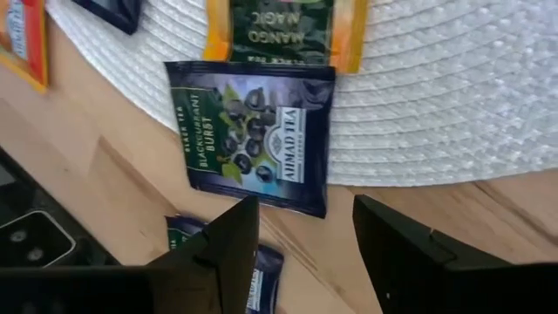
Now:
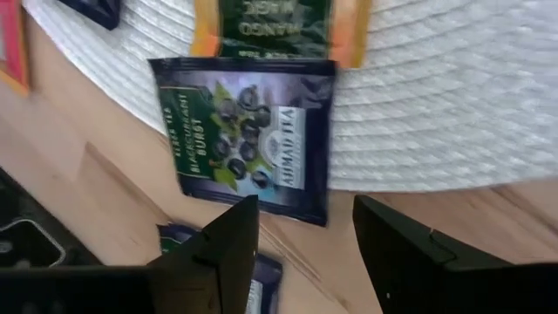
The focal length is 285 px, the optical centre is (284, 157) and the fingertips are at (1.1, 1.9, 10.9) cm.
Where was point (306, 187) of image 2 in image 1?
[305, 181]
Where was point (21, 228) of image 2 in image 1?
[34, 218]
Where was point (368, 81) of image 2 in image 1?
[363, 86]
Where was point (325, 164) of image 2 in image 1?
[324, 160]
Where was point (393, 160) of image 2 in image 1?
[386, 157]
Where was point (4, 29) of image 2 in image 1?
[27, 31]
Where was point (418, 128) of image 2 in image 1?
[409, 129]
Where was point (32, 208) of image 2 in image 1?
[45, 200]
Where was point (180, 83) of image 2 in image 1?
[193, 84]
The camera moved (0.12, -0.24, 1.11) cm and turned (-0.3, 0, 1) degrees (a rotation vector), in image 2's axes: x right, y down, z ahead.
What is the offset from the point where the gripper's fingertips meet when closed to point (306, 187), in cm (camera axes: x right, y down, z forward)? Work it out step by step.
Match in image 1: (305, 181)
Lens distortion: small
Without the rotation = (305, 181) rotated by (0.3, 0, -1) degrees = (305, 179)
Shift in y = 179 − 187 = -8 px, too small to triangulate
Depth by eye ≈ 12.0 cm
Right of the camera = (x − centre x) × depth / focal length = (306 − 284) × 12.0 / 285 = 0.9 cm
Down from the camera = (y − centre y) × depth / focal length = (187 − 157) × 12.0 / 285 = 1.3 cm
Offset = (right, down, depth) − fingertips = (0.9, 1.3, 12.0) − (1.1, 1.9, 10.9) = (-0.2, -0.6, 1.1) cm
Is that point where the fingertips would close? maybe
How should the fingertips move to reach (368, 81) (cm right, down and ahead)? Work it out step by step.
Match in image 1: (363, 86)
Lens distortion: small
Without the rotation = (363, 86) rotated by (0.3, 0, -1) degrees = (362, 83)
Shift in x = 362 − 368 = -6 px, too small to triangulate
Depth by eye ≈ 9.9 cm
Right of the camera = (x − centre x) × depth / focal length = (368 − 284) × 9.9 / 285 = 2.9 cm
Down from the camera = (y − centre y) × depth / focal length = (81 − 157) × 9.9 / 285 = -2.6 cm
Offset = (right, down, depth) − fingertips = (2.9, -2.6, 9.9) − (1.1, 1.9, 10.9) = (1.8, -4.5, -1.0) cm
Is that point where the fingertips would close? no
